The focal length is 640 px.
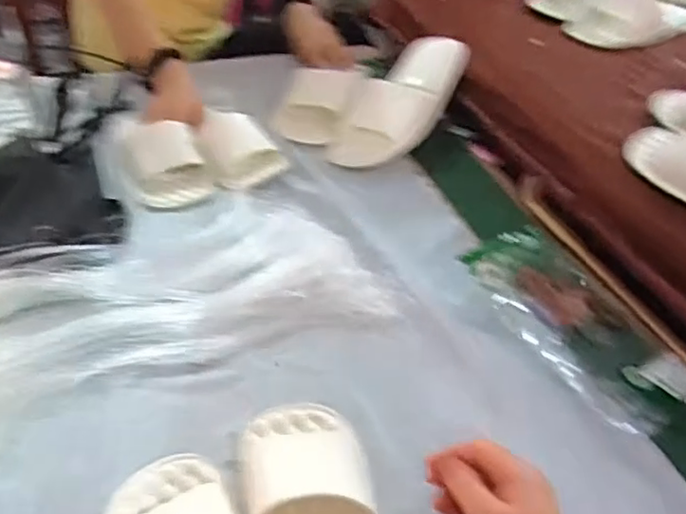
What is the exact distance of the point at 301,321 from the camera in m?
0.624

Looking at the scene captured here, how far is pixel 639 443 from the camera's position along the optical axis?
528 millimetres

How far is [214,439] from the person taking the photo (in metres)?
0.554

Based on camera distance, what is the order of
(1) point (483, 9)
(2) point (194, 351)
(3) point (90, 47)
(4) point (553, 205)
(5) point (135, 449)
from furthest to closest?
(3) point (90, 47)
(1) point (483, 9)
(4) point (553, 205)
(2) point (194, 351)
(5) point (135, 449)

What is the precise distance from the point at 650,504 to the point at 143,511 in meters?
0.396

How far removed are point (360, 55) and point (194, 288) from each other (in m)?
0.590

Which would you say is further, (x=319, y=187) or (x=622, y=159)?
(x=319, y=187)

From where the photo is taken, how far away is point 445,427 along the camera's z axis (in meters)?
0.557

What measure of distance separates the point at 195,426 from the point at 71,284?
0.204m

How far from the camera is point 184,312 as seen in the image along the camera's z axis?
0.631 metres

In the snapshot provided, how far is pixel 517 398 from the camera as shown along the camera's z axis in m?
0.558

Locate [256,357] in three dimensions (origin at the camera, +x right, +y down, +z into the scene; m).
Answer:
(-0.082, 0.095, 0.603)

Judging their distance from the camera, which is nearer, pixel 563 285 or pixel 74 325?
pixel 74 325

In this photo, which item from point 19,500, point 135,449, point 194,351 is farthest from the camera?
point 194,351

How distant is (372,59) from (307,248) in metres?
0.516

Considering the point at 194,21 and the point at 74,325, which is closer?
the point at 74,325

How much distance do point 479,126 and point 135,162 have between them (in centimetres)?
45.3

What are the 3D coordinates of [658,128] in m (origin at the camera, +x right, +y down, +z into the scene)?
(0.354, -0.144, 0.718)

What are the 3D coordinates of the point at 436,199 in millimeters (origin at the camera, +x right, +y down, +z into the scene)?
(115, -70, 780)

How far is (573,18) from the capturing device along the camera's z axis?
925mm

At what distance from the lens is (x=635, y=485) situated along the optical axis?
1.704ft

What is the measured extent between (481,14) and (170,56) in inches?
19.32

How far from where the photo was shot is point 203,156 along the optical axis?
2.683 feet
